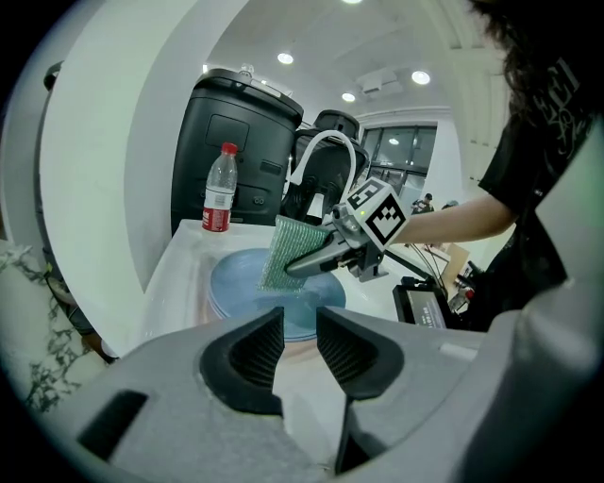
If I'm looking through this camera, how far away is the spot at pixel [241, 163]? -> 0.523 m, roughly.
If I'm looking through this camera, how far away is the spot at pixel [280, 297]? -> 0.259 m, roughly.
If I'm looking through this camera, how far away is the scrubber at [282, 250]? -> 0.205 m, roughly.
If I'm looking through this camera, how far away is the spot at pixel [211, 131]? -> 0.408 m, roughly.
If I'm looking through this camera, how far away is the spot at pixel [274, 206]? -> 0.716 m, roughly.
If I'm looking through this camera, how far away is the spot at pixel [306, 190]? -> 0.953 m, roughly.
